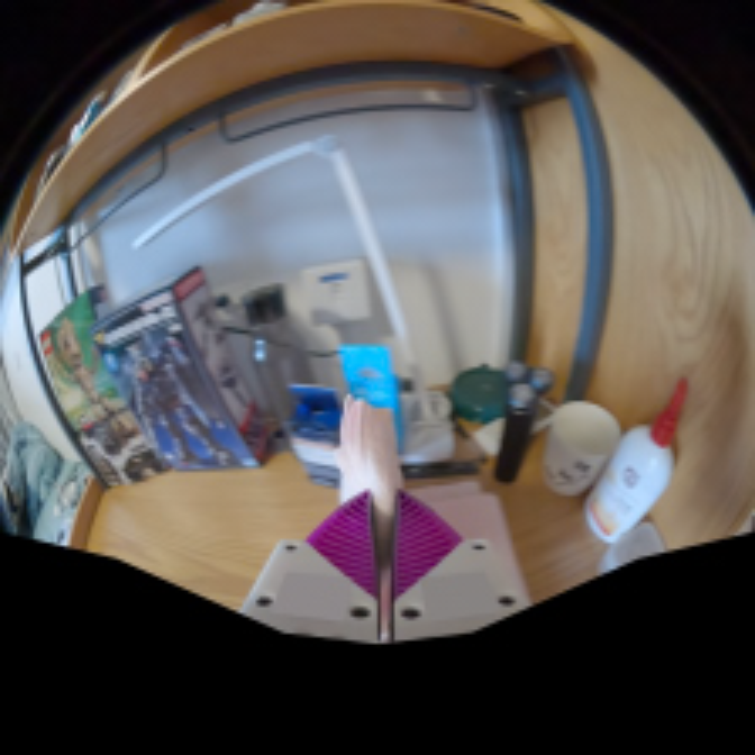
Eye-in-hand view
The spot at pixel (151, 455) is five centimetres above the table.
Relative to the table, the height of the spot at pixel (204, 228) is thirty-six centimetres.
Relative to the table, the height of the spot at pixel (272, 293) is twenty-five centimetres.
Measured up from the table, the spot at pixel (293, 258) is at twenty-seven centimetres.
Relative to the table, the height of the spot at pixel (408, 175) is thirty-seven centimetres.
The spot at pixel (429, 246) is twenty-five centimetres above the table.
